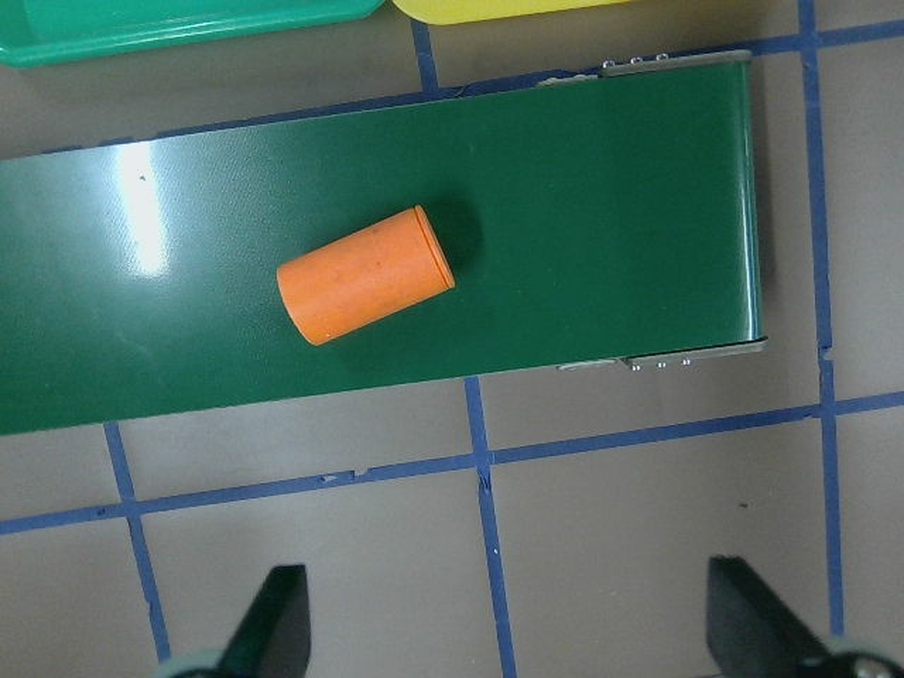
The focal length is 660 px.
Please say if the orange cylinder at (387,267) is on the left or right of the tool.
left

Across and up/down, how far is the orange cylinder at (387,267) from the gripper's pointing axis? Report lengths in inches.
left 1.8, up 2.9

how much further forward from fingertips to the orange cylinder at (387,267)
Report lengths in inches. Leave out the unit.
7.0

